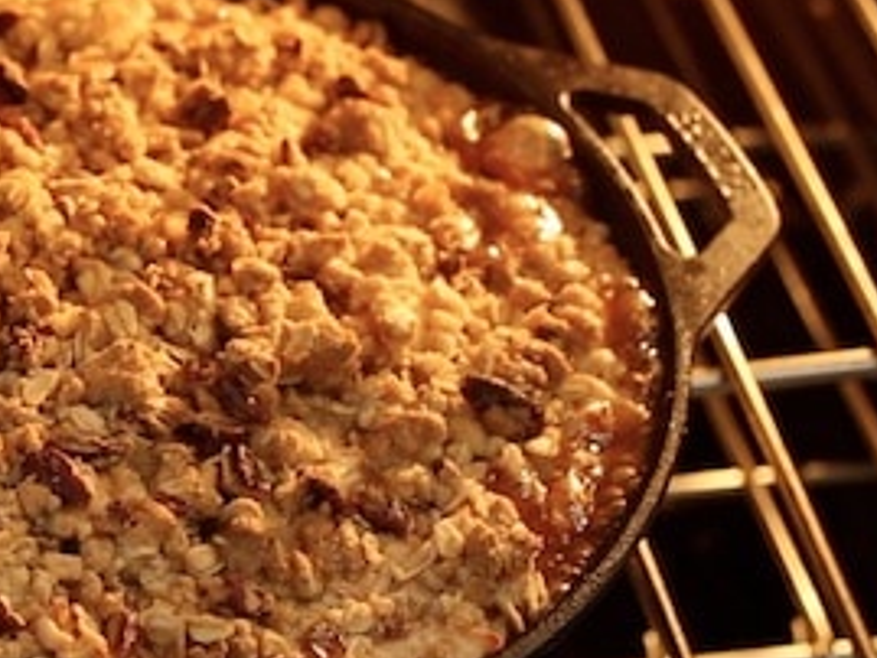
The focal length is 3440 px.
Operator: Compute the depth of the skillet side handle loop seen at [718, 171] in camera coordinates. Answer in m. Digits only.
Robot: 0.772
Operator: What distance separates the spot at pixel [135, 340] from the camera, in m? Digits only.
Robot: 0.730
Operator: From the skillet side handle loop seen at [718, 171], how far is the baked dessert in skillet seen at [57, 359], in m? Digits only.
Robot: 0.161
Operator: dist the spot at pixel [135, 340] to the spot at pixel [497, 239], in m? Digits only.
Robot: 0.092
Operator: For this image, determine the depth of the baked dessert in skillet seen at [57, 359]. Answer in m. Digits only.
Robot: 0.727
